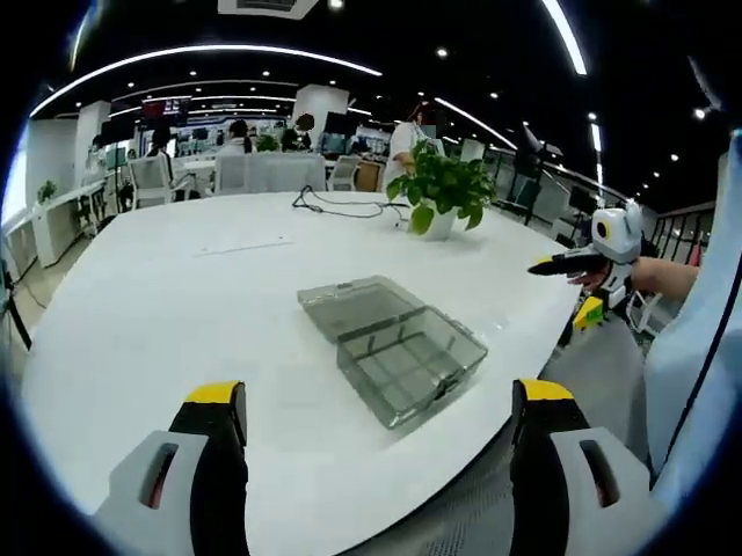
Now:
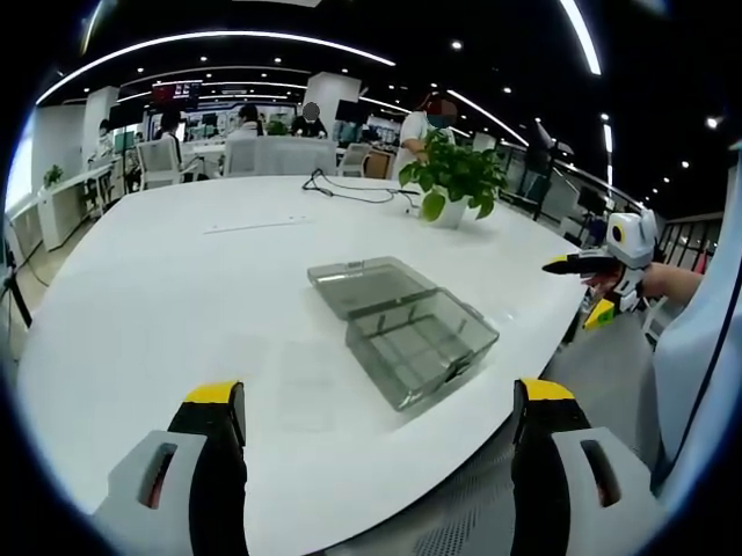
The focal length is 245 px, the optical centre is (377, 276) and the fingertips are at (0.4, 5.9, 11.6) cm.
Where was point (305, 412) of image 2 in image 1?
[298, 433]
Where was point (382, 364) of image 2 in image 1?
[371, 386]
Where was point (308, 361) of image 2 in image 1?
[300, 384]
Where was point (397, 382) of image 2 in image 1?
[385, 404]
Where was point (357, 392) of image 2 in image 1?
[349, 412]
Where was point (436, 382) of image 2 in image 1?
[427, 400]
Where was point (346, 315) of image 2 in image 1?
[335, 338]
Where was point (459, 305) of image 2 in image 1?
[448, 322]
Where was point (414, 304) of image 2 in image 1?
[403, 323]
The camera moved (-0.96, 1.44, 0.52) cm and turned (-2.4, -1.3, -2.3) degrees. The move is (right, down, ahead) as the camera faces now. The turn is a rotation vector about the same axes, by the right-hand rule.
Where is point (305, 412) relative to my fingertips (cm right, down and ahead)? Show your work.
Match in image 1: (298, 433)
Lens distortion: too large to triangulate
Estimated depth ≈ 19.6 cm
Right of the camera ≈ -6.7 cm
Down from the camera ≈ 12.6 cm
From the fingertips = (right, down, depth) - fingertips = (-6.7, 12.6, 19.6) - (0.4, 5.9, 11.6) = (-7.1, 6.7, 8.0) cm
Is that point where the fingertips would close? no
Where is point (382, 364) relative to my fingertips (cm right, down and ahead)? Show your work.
Match in image 1: (371, 386)
Lens distortion: too large to triangulate
Estimated depth ≈ 21.5 cm
Right of the camera ≈ 0.4 cm
Down from the camera ≈ 8.0 cm
From the fingertips = (right, down, depth) - fingertips = (0.4, 8.0, 21.5) - (0.4, 5.9, 11.6) = (0.0, 2.1, 9.9) cm
Is that point where the fingertips would close? no
